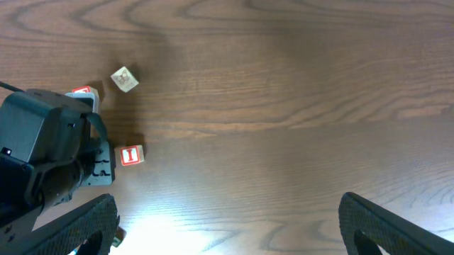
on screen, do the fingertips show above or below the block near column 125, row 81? below
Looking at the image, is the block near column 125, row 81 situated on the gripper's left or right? left
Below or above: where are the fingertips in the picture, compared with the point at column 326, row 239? above
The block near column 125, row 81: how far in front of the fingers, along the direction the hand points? 32.4cm
